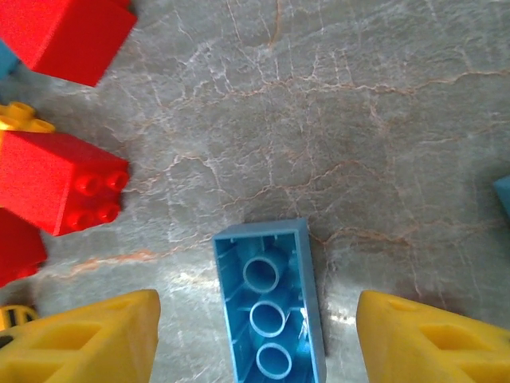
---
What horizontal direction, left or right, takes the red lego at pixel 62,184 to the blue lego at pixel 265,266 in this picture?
Right.

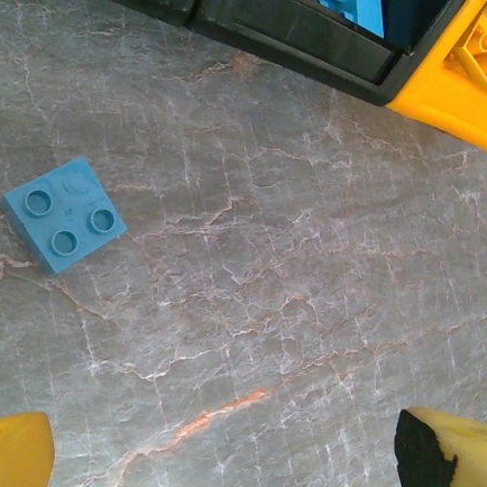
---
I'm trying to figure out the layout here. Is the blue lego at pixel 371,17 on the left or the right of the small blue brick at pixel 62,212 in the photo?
Right.

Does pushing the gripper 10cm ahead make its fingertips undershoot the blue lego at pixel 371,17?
Yes.

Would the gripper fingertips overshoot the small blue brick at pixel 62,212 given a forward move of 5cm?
No.

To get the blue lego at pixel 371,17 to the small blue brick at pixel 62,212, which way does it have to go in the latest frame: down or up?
Down.

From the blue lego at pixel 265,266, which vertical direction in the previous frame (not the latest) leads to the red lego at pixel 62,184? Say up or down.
Up.

